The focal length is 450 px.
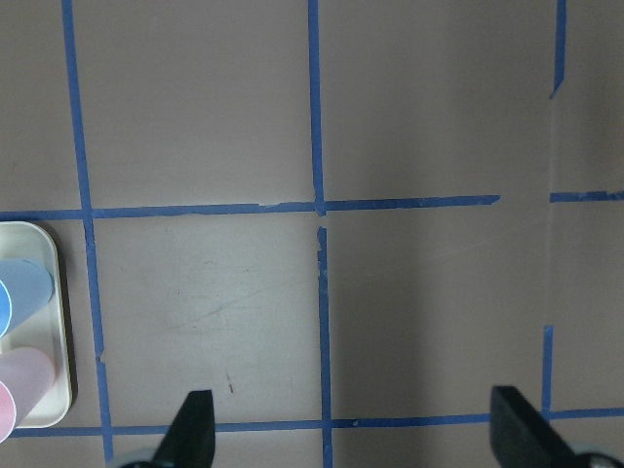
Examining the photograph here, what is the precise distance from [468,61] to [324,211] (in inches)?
8.14

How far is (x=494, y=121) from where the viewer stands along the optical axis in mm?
458

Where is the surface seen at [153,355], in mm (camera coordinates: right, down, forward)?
(-174, 129, 487)

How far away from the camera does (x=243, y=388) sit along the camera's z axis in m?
0.49

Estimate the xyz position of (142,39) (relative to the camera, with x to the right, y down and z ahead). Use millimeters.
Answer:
(-170, -194, 446)

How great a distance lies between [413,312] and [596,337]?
0.20 metres

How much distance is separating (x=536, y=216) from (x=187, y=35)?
39.9 cm

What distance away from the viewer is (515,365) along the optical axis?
49.1 centimetres

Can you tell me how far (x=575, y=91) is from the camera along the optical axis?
17.90 inches

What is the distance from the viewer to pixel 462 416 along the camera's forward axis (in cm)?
49.8

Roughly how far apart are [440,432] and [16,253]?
492 millimetres

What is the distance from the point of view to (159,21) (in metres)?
0.44

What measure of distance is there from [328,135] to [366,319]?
19.8 centimetres

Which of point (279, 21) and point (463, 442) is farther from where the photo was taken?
point (463, 442)

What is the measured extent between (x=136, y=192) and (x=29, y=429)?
29.2cm

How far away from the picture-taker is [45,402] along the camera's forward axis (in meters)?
0.48

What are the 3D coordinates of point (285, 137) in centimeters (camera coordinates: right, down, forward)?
(-3.0, -9.9, 45.9)

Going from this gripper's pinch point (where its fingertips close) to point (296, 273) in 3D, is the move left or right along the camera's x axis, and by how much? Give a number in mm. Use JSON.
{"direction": "left", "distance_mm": 31}

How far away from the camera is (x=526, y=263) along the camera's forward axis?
1.565 ft

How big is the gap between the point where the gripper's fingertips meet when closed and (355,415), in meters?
0.37

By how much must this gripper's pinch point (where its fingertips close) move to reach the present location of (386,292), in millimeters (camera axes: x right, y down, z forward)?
(64, 2, 320)

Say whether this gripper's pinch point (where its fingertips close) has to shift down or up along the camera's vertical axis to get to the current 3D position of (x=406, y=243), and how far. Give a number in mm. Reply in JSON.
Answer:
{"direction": "up", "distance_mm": 50}

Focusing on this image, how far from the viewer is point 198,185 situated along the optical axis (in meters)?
0.47

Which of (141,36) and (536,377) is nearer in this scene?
(141,36)

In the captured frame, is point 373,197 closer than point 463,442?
Yes
